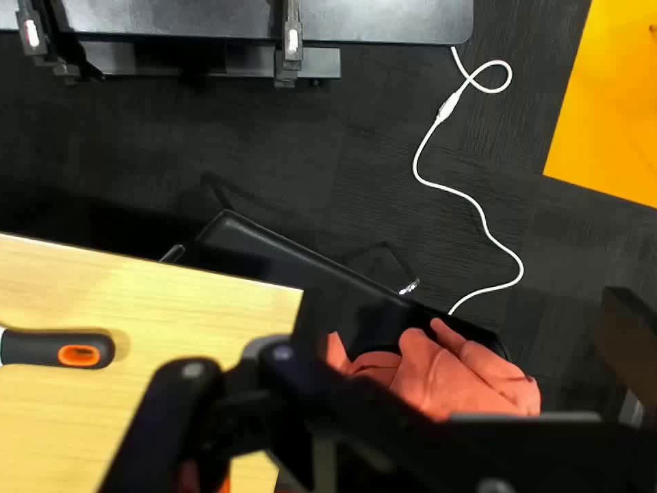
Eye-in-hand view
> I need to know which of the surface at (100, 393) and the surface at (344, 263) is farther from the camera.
The surface at (344, 263).
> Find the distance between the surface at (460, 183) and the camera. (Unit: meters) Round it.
Approximately 1.43 metres.
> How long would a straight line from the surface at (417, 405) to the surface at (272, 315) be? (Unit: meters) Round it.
Approximately 0.27 metres.
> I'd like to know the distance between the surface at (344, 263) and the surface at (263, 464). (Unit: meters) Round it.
Approximately 0.83 metres.
